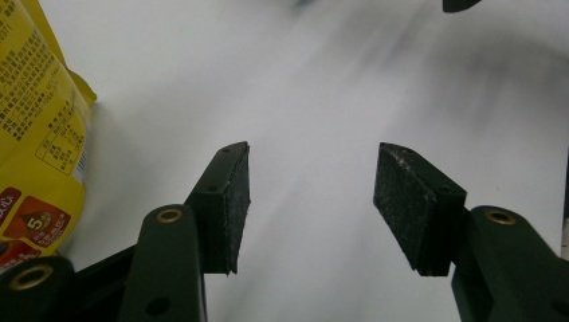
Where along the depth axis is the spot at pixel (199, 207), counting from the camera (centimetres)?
7.5 cm
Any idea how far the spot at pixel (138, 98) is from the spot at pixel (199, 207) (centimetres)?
14.3 cm
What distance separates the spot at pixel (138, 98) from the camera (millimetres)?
187 mm
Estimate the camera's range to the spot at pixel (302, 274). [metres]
0.160 m
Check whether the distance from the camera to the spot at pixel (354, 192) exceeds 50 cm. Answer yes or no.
no
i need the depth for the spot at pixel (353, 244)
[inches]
6.8 in
